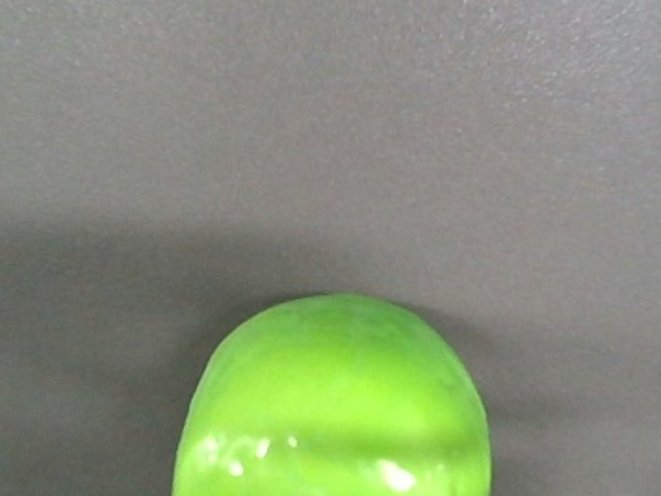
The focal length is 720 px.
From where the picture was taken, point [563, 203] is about 0.195m away.
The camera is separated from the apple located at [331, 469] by 0.132m.
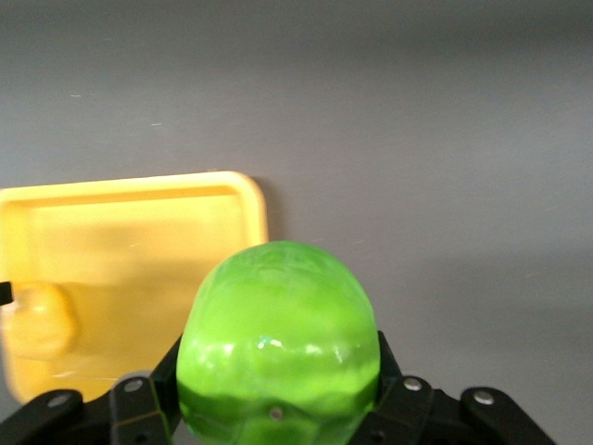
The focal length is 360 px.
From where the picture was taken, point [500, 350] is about 0.350m away.
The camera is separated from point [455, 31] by 0.327m.
